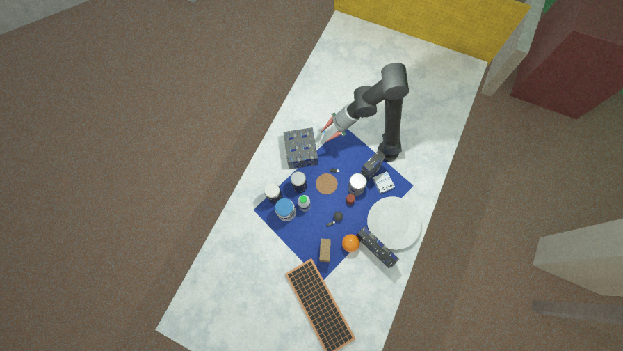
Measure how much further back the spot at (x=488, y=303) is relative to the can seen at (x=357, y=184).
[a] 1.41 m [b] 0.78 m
[b]
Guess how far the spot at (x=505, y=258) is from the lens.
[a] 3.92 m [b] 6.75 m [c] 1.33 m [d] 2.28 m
[d]
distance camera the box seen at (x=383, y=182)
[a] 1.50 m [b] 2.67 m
[a]
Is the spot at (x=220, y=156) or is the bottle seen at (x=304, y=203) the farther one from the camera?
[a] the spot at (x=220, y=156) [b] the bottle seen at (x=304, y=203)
[a]
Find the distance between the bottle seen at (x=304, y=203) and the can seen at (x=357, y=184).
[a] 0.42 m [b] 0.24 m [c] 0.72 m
[b]
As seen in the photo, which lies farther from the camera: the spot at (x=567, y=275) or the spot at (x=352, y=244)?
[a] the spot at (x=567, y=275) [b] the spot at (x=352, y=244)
[a]
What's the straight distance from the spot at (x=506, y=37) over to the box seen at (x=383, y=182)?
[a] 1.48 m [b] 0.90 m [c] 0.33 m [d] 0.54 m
[b]
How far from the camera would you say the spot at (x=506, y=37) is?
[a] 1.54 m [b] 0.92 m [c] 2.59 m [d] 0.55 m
[a]
